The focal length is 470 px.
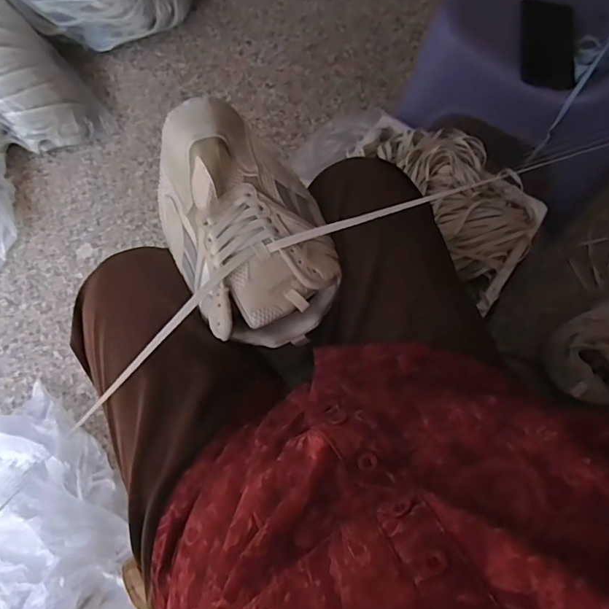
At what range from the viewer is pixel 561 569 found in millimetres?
162

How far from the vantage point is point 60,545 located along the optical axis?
622 mm

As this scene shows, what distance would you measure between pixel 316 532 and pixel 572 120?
28.55 inches

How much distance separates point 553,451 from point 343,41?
3.636 ft

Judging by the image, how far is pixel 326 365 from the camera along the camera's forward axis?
421mm

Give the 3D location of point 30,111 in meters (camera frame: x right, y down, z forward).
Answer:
(-0.505, -0.353, 0.915)

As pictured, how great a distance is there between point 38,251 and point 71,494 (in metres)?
0.476

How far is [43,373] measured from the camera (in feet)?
2.792

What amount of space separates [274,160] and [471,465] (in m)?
0.316

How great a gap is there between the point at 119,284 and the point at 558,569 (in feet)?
1.345

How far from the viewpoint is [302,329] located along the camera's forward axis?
1.454 feet

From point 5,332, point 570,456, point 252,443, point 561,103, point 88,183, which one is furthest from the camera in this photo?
point 88,183

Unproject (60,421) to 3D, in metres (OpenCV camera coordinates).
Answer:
(-0.397, 0.192, 0.764)

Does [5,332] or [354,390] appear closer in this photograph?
[354,390]

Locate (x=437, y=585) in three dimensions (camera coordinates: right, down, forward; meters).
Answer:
(0.057, 0.120, 0.189)

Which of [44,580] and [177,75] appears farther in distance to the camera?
[177,75]

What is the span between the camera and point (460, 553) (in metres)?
0.196

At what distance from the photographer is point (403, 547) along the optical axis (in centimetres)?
20.7

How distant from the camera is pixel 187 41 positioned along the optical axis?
110.8 cm

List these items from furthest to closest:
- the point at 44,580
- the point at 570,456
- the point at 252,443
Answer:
the point at 44,580, the point at 252,443, the point at 570,456

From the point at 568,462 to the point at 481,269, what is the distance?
563 millimetres

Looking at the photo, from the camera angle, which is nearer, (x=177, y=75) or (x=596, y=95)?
(x=596, y=95)

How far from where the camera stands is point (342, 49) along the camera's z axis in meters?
1.108
